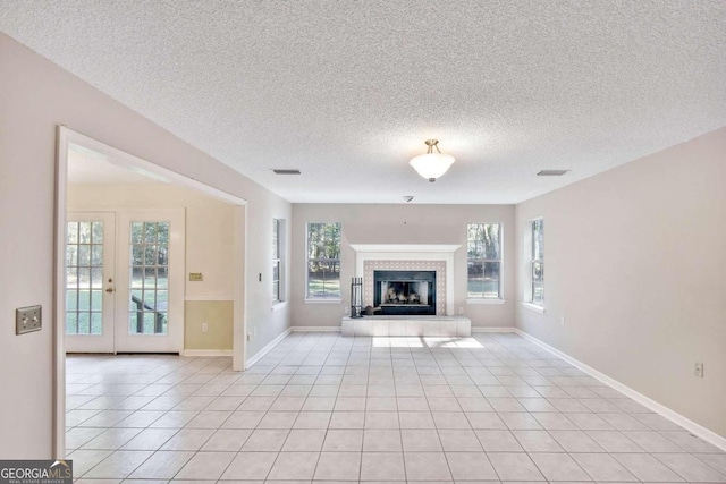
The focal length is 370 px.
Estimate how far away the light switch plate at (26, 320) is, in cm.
172.9
